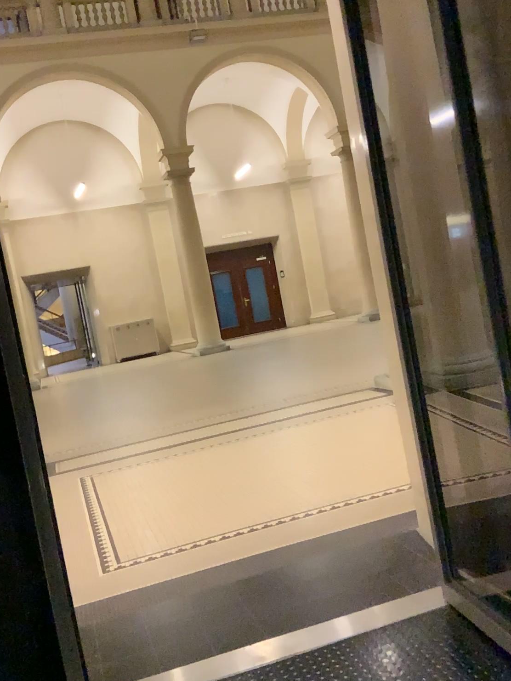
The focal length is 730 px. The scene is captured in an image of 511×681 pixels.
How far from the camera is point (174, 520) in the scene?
4320 millimetres

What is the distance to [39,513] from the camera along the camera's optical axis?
89.1 inches

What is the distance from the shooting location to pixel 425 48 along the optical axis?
7.76 feet

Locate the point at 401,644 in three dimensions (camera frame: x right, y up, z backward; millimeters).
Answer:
(493, -1027, -2509)

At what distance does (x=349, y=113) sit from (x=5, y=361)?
1.52 meters

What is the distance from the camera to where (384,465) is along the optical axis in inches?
182

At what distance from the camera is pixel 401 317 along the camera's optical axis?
2761 mm

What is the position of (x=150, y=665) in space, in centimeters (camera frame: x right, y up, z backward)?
(-37, -115, -260)

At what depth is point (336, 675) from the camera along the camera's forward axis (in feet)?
7.84

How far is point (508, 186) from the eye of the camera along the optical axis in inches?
80.8

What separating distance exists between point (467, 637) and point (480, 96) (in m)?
1.74

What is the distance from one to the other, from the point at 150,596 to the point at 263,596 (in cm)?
52

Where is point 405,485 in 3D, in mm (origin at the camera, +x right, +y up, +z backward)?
(841, -819, -4165)

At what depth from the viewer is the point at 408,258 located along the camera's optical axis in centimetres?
275

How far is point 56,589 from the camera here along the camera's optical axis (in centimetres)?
214
